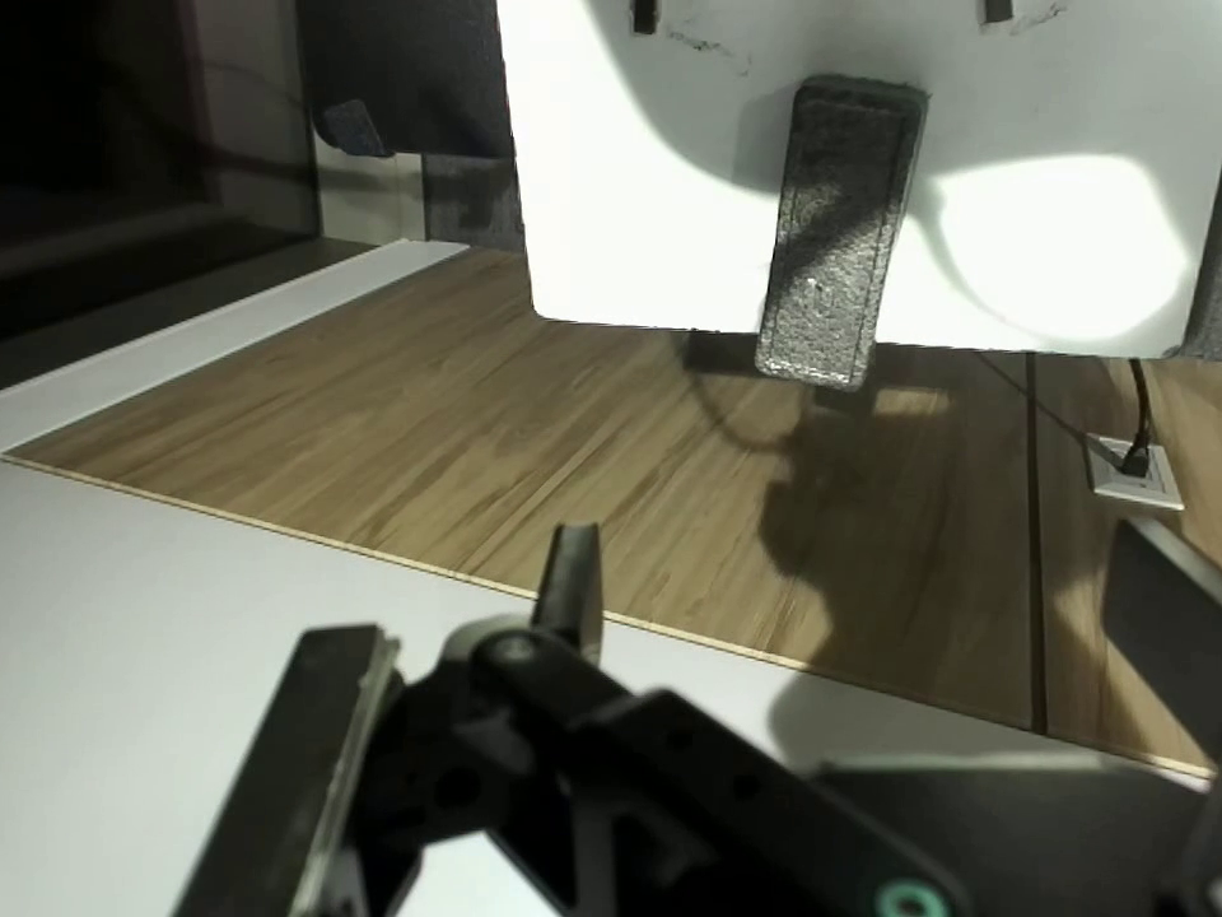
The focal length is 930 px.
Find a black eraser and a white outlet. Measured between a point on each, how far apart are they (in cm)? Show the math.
Black eraser: pixel (839, 229), depth ≈ 38.6 cm
White outlet: pixel (1156, 489), depth ≈ 92.4 cm
Difference in the image plane ≈ 41.9 cm
Depth difference = 92.4 - 38.6 = 53.8 cm
Total distance = sqrt(difference in the image plane^2 + depth difference^2) = sqrt(41.9^2 + 53.8^2) = 68.2 cm
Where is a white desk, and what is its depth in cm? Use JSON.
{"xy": [99, 680], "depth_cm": 60.3}
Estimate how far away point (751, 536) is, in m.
0.801
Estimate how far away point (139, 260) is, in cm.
133.5
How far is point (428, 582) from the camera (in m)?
0.715
